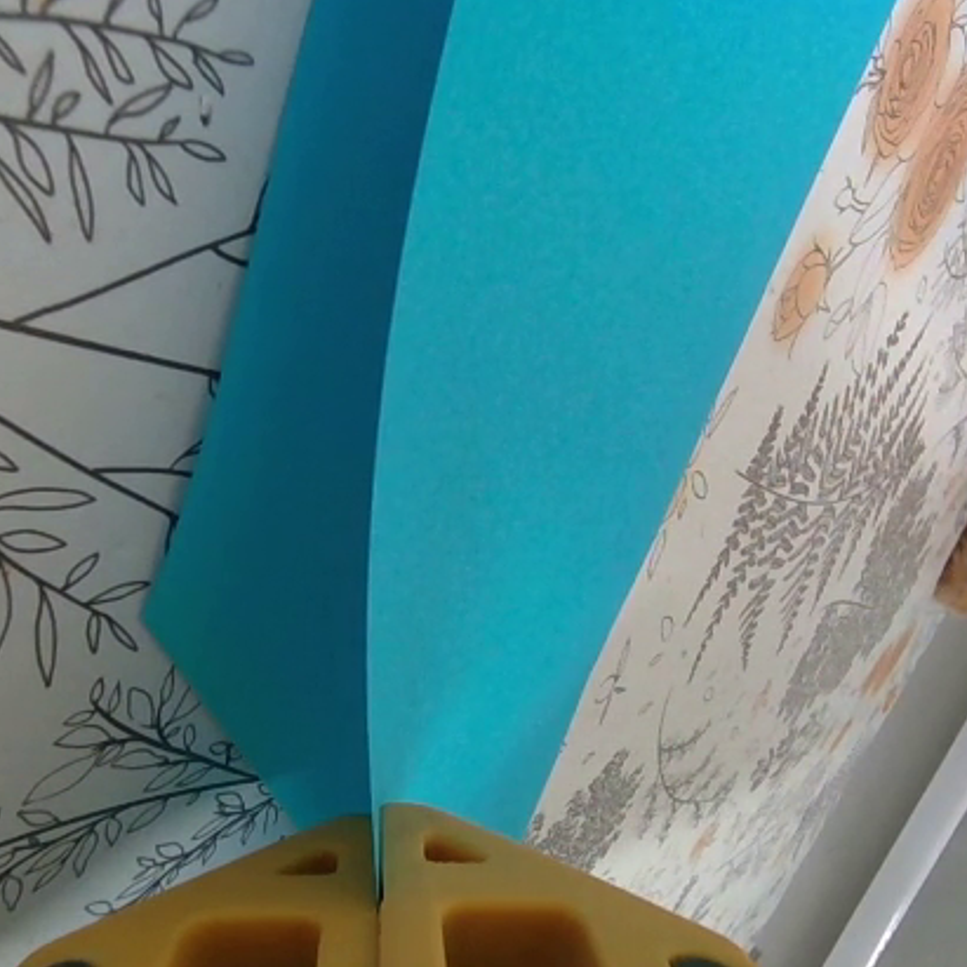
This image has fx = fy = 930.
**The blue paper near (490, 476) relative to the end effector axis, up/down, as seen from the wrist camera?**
up 3.4 centimeters

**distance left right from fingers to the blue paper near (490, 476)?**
right 1.1 centimeters

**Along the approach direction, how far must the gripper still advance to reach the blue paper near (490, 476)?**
about 1.9 centimeters

